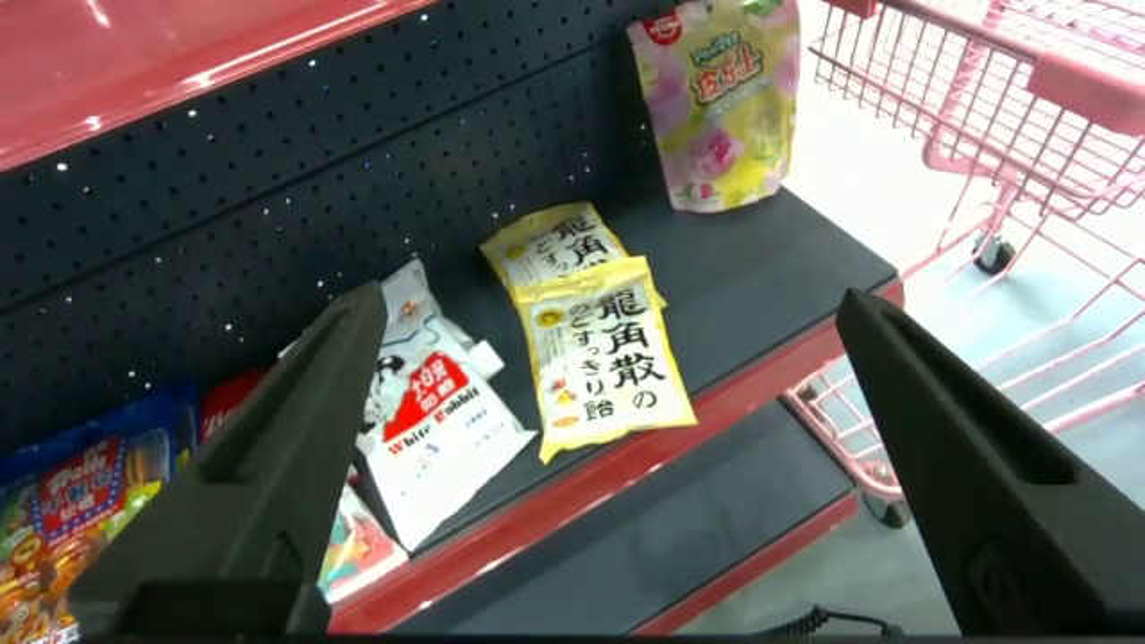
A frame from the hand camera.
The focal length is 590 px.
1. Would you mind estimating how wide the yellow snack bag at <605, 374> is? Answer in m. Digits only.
0.120
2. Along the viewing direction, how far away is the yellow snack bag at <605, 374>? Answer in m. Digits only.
0.507
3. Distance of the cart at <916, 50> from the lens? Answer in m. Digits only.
0.493
